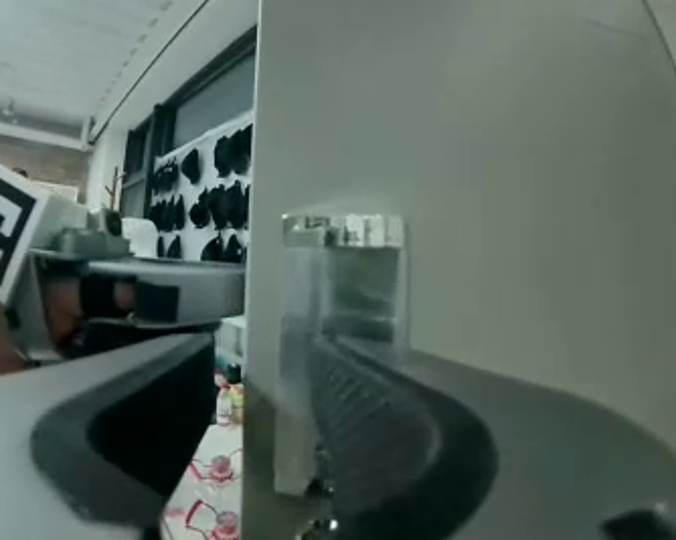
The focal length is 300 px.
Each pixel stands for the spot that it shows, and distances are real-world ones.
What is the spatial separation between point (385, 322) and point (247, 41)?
84.60 inches

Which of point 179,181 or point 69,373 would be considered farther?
point 179,181

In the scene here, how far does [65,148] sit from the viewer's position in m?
2.953

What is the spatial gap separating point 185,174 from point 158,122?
1.054m

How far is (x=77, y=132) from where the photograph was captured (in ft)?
9.690

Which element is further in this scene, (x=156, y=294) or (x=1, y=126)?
(x=1, y=126)

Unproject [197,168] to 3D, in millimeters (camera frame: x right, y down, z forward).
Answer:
(-988, -694, 1921)

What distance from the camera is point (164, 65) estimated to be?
1.768 m

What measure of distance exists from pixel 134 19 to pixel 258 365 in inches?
105.56

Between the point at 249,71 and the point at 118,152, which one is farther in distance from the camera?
the point at 118,152

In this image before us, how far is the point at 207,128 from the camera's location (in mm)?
1984

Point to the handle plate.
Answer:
[343, 280]

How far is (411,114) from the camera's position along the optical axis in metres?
0.108

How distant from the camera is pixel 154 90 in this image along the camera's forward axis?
2108 mm

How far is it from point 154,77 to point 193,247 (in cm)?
156.3

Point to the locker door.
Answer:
[474,178]

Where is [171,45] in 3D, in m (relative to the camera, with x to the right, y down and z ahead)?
(-1.141, -1.566, 1.547)

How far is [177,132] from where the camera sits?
2.344 metres

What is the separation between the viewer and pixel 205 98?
6.637 feet
